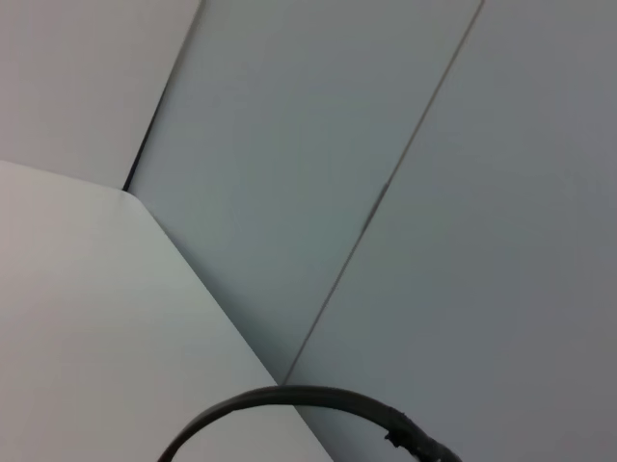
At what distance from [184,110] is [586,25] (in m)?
0.484

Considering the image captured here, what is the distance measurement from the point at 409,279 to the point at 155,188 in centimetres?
41.5

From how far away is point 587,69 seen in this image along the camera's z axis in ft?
1.287

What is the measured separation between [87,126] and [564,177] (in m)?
0.565

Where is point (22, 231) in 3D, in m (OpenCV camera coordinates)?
(-0.275, -0.001, 0.555)

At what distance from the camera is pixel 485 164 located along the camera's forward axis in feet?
1.431

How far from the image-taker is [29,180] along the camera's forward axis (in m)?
0.671

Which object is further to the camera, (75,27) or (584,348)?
(75,27)

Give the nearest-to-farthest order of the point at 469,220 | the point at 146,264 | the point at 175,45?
the point at 469,220
the point at 146,264
the point at 175,45

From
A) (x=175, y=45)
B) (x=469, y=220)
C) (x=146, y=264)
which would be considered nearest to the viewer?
(x=469, y=220)

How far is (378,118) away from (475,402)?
9.89 inches

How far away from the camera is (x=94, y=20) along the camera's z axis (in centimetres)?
67.0

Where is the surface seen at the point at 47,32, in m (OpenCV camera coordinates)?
(-0.294, -0.221, 0.648)

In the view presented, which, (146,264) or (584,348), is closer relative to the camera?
(584,348)

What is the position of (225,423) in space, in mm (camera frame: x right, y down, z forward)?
(-66, 141, 433)

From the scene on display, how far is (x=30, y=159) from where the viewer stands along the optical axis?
2.311 feet

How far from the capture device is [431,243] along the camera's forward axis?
0.461 metres

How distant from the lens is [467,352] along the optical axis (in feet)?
1.387

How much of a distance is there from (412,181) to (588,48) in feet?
0.518

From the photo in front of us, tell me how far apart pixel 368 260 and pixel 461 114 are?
142 millimetres

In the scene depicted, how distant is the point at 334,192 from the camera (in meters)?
0.543

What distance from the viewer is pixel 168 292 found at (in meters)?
0.581
